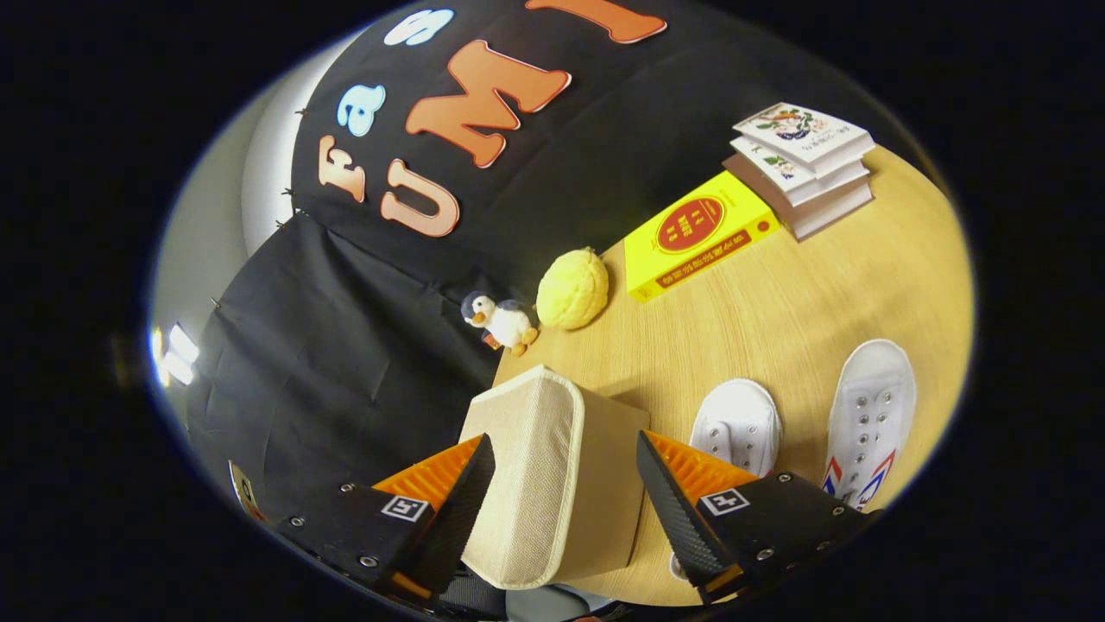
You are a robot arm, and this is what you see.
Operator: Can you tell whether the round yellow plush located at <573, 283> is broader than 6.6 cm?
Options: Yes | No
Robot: Yes
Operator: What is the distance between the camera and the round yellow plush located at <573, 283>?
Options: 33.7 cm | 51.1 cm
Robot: 51.1 cm
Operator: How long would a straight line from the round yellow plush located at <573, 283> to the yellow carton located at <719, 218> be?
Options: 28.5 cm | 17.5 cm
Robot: 28.5 cm
